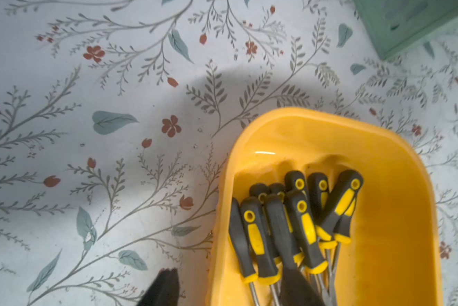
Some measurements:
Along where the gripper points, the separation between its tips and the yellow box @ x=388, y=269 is 68 mm.
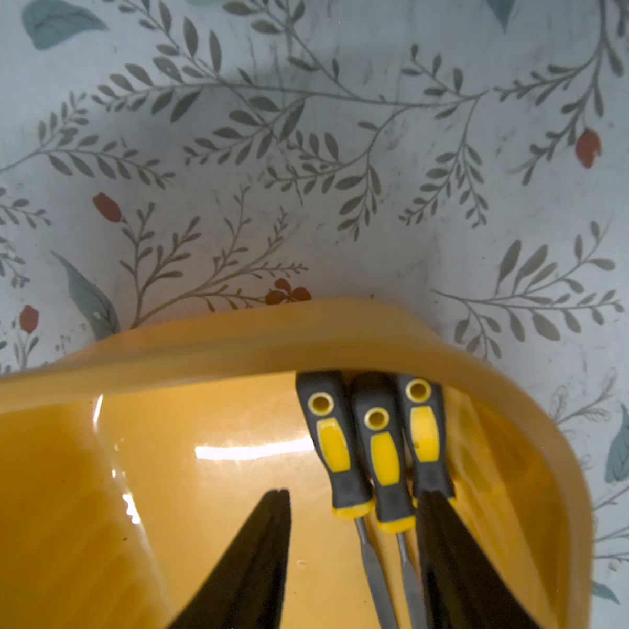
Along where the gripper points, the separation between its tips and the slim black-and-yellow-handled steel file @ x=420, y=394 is 31 mm.
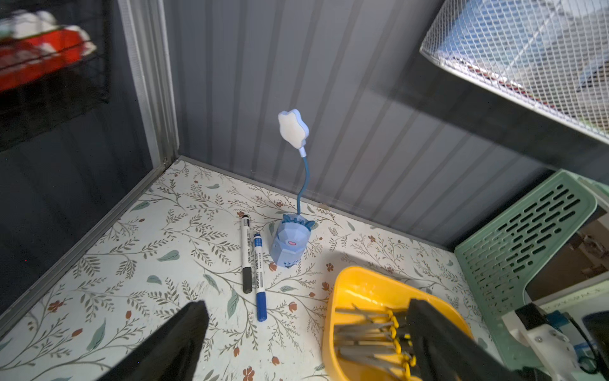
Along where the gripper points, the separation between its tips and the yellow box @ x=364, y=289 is 205 mm.
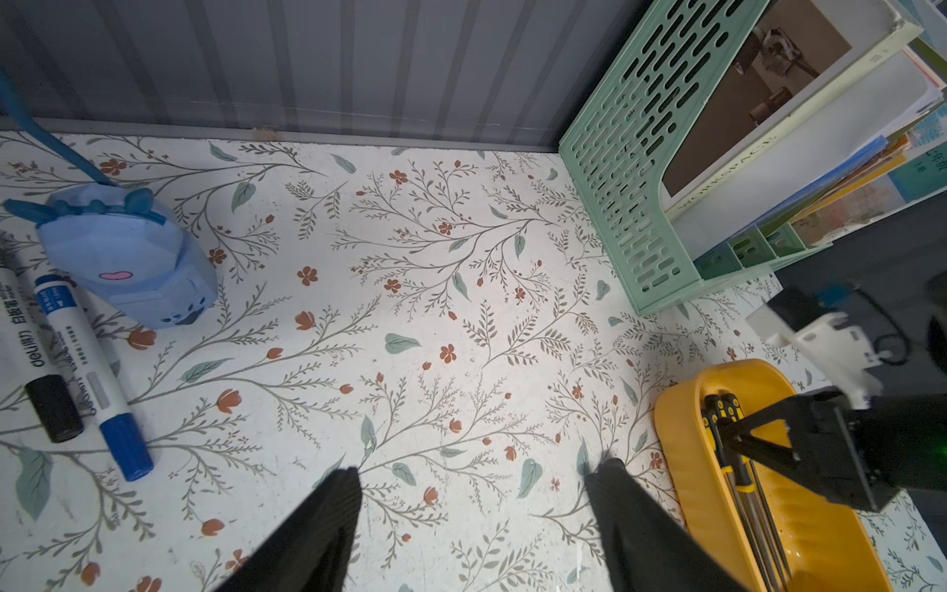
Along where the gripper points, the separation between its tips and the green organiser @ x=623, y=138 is 354 mm.
